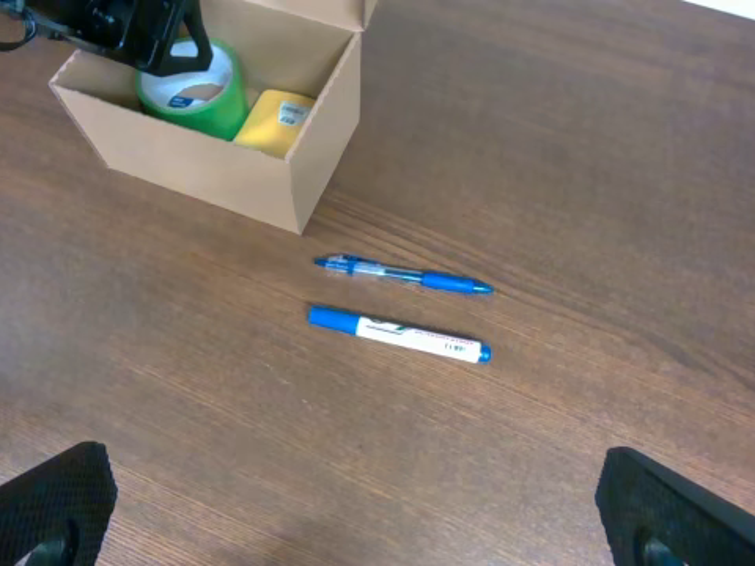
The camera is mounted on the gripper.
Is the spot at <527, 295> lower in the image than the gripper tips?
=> nope
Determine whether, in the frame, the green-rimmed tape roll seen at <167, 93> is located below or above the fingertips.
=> above
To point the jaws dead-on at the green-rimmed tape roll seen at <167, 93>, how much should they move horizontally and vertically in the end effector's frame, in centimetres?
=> 16.6 cm left, 3.7 cm up
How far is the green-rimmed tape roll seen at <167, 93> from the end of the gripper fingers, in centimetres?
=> 42.7 cm
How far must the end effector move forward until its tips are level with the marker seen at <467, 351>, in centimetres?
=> 25.0 cm
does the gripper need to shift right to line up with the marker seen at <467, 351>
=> yep
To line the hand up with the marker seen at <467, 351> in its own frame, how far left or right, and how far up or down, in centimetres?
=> 8.0 cm right, 13.2 cm down
